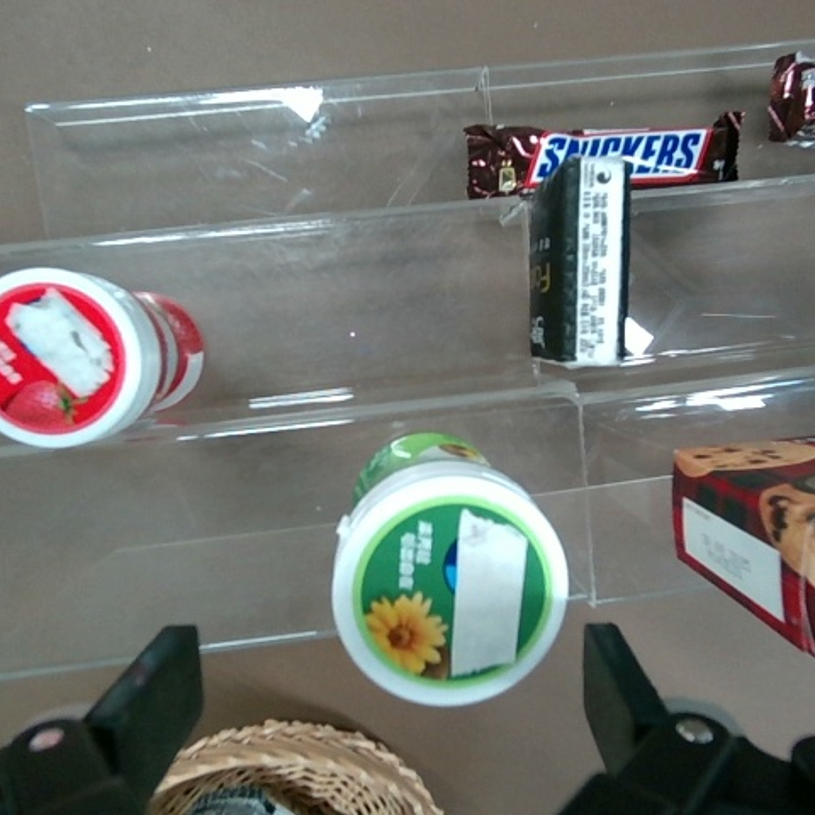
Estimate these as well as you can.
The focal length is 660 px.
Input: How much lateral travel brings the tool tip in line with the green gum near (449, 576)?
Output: right by 1.3 centimetres
